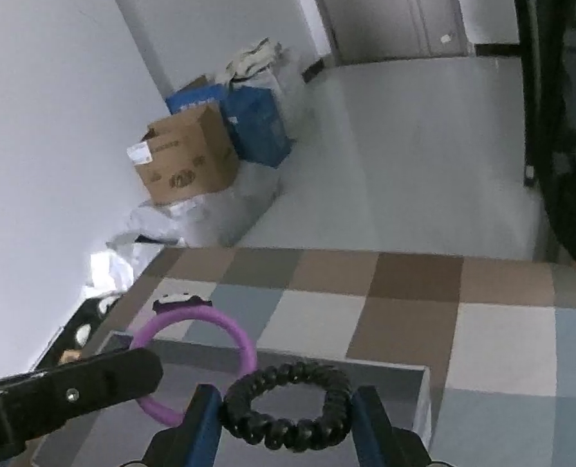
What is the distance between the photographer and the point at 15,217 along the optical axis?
86.4 centimetres

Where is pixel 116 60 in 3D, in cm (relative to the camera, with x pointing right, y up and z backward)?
(-53.7, 57.3, -110.7)

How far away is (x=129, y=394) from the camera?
13.1 cm

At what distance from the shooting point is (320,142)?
1.514 metres

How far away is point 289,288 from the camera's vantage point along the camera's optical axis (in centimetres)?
29.4

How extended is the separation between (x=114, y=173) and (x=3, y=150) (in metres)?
0.376

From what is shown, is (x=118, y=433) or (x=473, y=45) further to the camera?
(x=473, y=45)

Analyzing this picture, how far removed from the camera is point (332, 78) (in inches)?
86.64

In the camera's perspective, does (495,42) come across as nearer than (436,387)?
No

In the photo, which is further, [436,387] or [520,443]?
[436,387]

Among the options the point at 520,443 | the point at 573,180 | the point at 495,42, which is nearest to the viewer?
the point at 520,443

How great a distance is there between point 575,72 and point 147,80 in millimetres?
1257

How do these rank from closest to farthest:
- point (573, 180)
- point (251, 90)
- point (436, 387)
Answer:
point (436, 387) < point (573, 180) < point (251, 90)

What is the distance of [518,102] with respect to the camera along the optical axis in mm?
1372

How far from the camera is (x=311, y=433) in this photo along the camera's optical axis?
97 mm

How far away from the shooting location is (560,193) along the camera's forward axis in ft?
1.217

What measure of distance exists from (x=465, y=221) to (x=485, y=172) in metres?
0.246

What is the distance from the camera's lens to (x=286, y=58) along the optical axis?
142.7 centimetres

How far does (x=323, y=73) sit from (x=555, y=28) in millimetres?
2185

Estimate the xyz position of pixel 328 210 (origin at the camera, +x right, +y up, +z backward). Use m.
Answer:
(0.116, 0.067, -1.137)

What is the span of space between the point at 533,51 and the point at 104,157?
3.864 feet

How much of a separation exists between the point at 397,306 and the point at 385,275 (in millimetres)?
30

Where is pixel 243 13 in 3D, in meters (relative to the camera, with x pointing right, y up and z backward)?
(-0.207, 1.066, -1.687)
